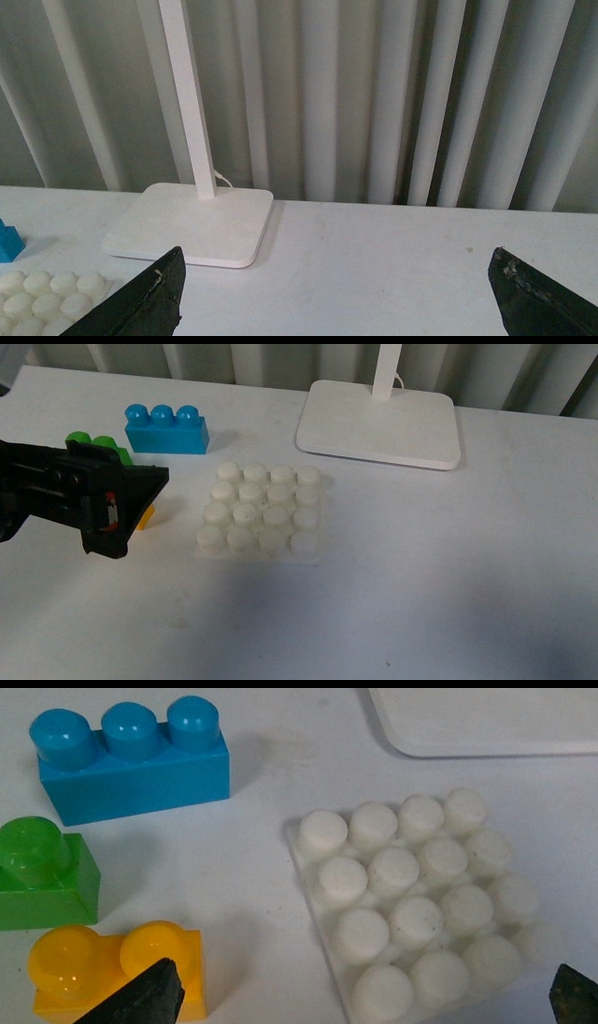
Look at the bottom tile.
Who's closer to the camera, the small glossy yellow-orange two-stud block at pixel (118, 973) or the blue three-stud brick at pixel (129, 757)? The small glossy yellow-orange two-stud block.
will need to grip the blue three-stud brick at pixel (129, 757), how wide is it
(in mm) 62 mm.
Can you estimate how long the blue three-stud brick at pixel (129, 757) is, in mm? 95 mm.
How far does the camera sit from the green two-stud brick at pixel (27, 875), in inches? 7.3 in.
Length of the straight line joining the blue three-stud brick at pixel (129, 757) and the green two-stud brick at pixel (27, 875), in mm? 82 mm.
